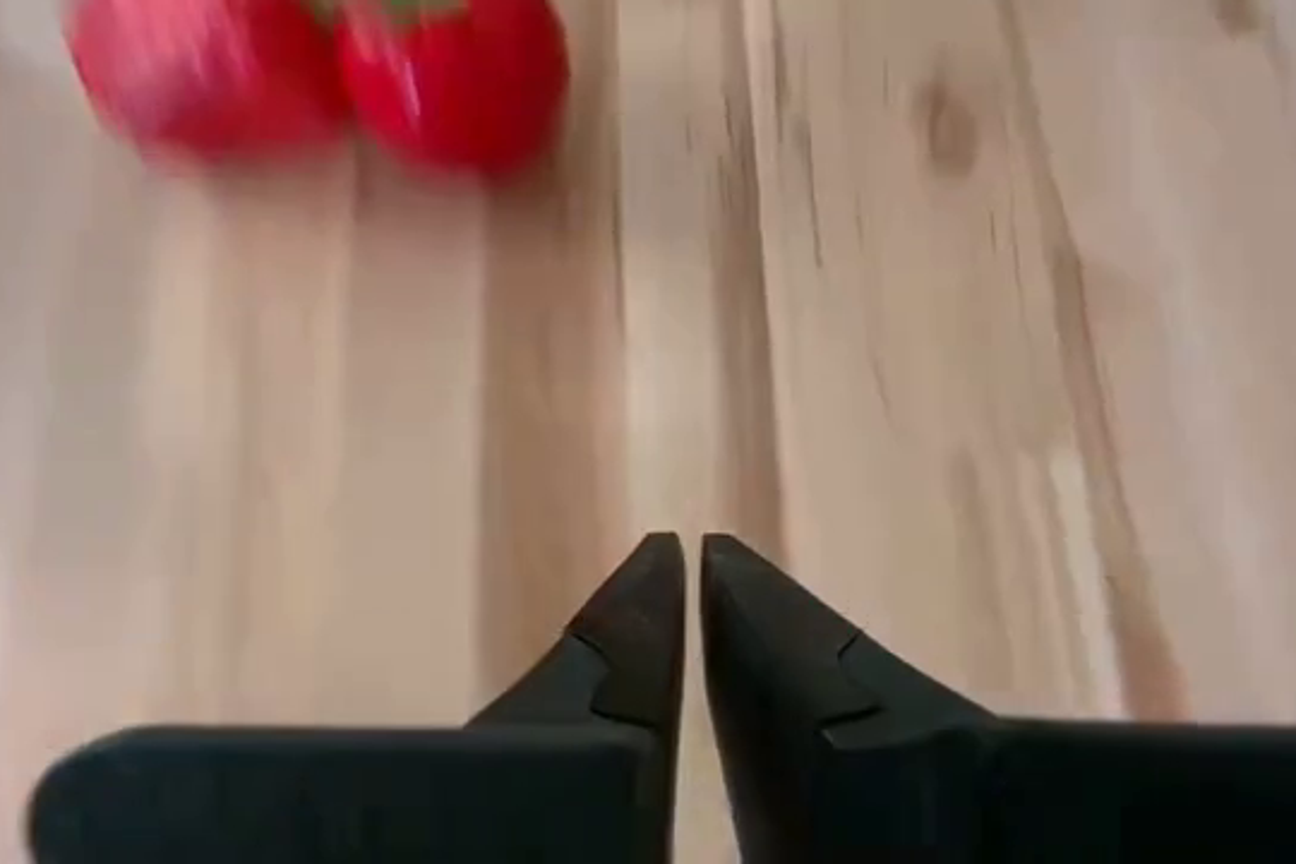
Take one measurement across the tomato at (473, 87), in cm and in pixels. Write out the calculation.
Physical size ~ 6.0 cm
Opposite edges: (346, 87), (565, 87)
Apparent size = 565 - 346 = 219 px
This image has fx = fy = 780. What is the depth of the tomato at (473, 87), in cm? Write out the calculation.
Depth = focal length * physical size / apparent size = 780 * 6.0 / 219 = 21.4 cm
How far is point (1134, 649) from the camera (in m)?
0.21
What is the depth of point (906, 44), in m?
0.26
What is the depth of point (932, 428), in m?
0.23
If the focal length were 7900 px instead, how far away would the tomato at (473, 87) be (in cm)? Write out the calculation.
Depth = focal length * physical size / apparent size = 7900 * 6.0 / 219 = 216.4 cm
